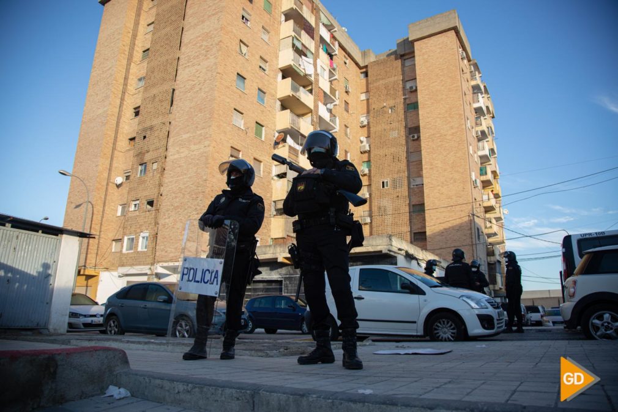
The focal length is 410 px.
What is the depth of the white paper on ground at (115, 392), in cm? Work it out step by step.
Opposite edges: (105, 391), (131, 396)
True size ≈ 16.7 cm
Size in the image = √((131 − 105)² + (396 − 391)²) = 26 px
Distance = focal length × true size / size in the image = 410 × 16.7 / 26 = 263.3 cm
